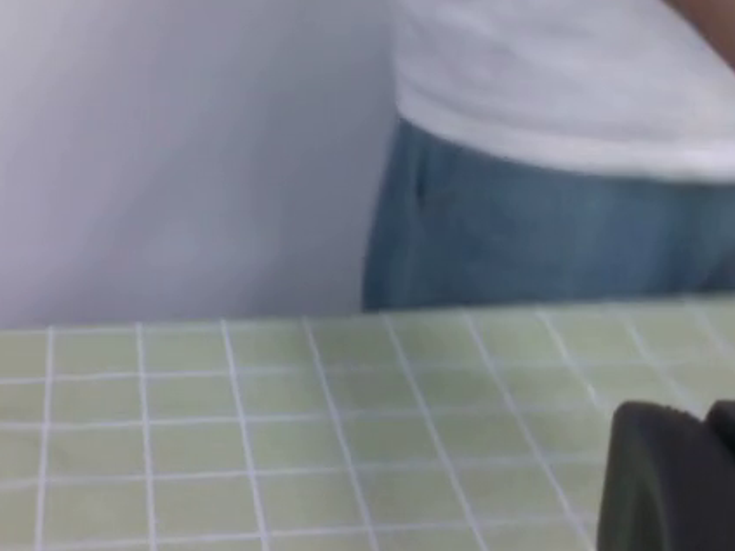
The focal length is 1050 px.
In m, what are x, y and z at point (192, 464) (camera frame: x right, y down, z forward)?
(-0.084, 0.091, 0.501)

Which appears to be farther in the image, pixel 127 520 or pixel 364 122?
pixel 364 122

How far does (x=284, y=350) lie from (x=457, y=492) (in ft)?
0.451

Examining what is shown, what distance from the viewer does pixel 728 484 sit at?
92 mm

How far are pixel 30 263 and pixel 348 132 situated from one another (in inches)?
9.36

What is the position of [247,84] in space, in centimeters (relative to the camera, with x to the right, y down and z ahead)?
(-7.9, -12.6, 68.3)

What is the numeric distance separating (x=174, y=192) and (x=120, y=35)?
0.115m

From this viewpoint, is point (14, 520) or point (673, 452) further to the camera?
point (14, 520)

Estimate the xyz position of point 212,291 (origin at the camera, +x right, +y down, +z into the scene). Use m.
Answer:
(-0.112, 0.011, 0.757)

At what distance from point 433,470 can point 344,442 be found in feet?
0.151

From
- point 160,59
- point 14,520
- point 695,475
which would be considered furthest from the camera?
point 160,59

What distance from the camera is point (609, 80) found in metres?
0.615

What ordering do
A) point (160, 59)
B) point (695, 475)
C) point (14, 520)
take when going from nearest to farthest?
1. point (695, 475)
2. point (14, 520)
3. point (160, 59)

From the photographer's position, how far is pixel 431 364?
0.575 metres

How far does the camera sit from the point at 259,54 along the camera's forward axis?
67.5cm

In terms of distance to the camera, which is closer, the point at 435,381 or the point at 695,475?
the point at 695,475

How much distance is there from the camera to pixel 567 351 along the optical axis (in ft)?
1.928

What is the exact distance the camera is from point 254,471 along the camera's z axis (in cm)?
50.0

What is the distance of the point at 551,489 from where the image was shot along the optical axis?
50.0cm

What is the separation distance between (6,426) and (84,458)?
5.0 cm

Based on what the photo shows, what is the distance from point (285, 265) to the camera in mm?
760

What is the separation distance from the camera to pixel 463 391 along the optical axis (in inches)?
21.87

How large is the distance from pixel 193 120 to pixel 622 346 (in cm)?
30.6
